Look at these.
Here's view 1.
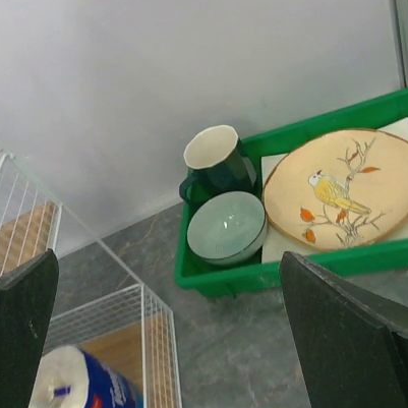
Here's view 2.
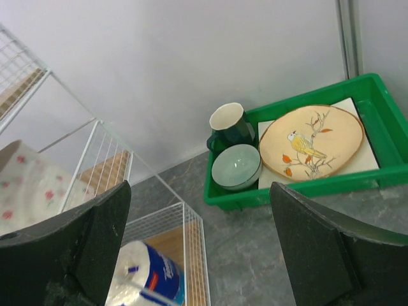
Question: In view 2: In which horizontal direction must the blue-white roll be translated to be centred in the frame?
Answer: right

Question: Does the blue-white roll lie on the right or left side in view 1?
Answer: left

